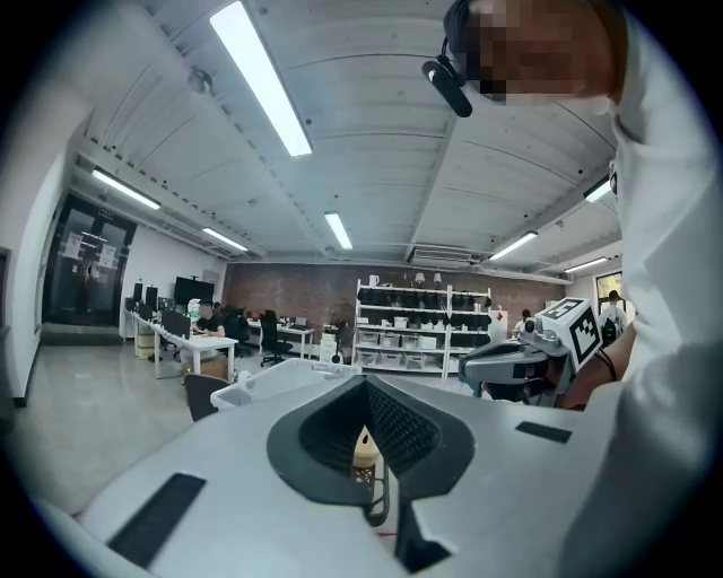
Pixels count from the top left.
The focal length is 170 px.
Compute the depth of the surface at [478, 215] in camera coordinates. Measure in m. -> 2.29
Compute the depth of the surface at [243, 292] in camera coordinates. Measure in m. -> 4.60
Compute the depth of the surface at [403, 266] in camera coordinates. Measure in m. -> 4.19
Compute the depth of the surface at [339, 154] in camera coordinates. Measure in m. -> 1.54
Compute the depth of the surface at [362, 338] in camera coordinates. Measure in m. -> 3.52
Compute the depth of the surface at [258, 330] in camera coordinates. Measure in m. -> 4.30
